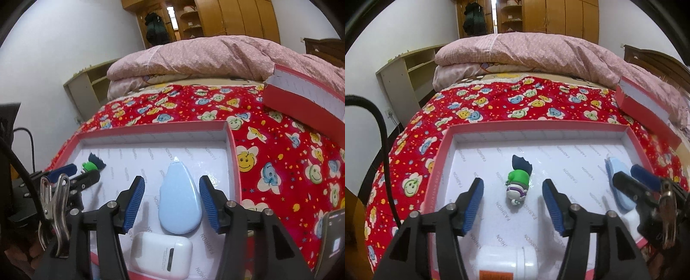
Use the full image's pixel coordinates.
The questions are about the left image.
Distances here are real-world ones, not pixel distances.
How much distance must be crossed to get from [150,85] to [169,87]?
0.870ft

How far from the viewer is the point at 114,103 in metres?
0.47

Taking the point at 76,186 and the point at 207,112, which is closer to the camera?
the point at 76,186

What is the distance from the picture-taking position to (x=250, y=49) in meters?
0.40

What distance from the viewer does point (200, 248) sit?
0.297 ft

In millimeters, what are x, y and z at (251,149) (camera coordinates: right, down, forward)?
(101, 5, 148)

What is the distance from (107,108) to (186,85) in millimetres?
302

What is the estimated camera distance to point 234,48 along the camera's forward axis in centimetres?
42.3

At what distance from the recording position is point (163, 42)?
218.6cm

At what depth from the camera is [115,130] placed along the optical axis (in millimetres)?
200

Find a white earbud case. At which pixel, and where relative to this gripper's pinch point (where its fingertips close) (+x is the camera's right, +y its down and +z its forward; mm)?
[162, 256], offset (-9, 52, -52)

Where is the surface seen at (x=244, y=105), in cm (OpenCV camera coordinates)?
(16.0, -8.6, 25.3)

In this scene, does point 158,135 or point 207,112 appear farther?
point 207,112

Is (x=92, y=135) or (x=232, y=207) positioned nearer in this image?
(x=232, y=207)

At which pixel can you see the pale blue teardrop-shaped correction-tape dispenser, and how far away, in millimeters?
(179, 200), 115 millimeters

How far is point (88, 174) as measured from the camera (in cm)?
13.8

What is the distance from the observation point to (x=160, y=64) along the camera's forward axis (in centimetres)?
52.7

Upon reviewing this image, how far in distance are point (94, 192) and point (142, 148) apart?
98 mm

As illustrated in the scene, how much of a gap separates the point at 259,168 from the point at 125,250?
0.562 ft
